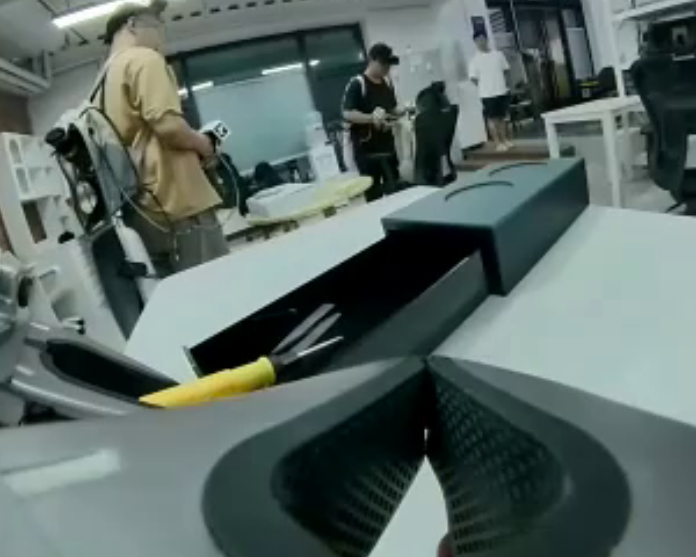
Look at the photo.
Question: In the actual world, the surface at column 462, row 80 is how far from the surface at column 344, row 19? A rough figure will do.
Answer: 1.9 meters

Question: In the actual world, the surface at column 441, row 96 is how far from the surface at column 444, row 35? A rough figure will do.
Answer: 3.0 meters

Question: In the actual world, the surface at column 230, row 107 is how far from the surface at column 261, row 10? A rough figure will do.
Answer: 1.3 meters

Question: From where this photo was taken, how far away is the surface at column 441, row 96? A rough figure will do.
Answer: 2.2 meters

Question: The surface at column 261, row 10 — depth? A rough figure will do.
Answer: 3.7 meters

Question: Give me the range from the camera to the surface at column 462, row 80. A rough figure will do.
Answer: 4.3 meters

